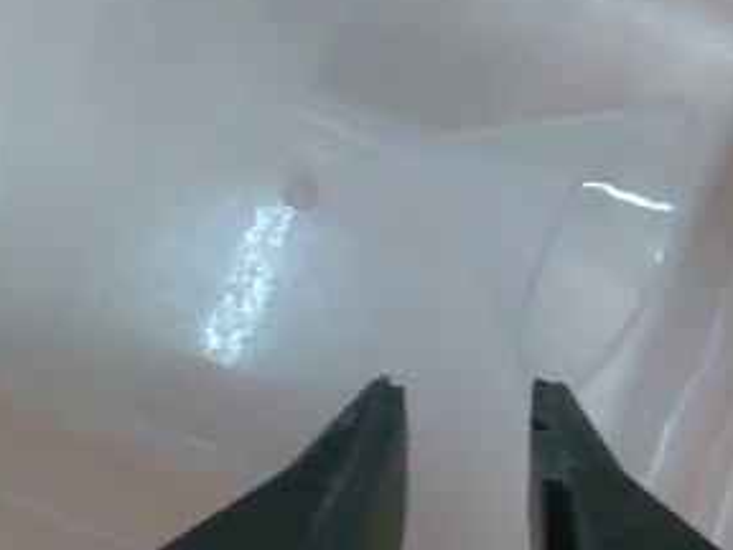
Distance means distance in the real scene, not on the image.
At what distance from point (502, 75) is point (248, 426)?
116 mm

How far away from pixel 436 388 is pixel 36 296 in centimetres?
11.1

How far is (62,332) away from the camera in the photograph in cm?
31.0

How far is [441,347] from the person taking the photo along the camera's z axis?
292 millimetres

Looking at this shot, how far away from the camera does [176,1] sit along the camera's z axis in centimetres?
29.4

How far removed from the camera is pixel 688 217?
27.7cm

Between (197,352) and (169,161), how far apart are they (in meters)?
0.05

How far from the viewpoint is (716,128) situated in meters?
0.27

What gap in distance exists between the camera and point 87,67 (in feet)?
0.99

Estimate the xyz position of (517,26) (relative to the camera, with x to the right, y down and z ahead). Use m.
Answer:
(0.040, -0.064, 0.279)

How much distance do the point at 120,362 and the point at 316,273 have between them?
0.195ft

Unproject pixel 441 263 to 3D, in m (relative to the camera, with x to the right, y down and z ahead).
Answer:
(0.021, -0.003, 0.290)

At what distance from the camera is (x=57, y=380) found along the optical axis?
12.29 inches

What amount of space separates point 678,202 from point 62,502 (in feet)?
0.56

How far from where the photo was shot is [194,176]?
0.980 feet

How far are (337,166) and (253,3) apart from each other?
47mm

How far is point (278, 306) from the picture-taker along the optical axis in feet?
0.98

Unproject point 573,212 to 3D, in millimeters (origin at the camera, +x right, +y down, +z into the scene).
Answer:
(55, -16, 282)
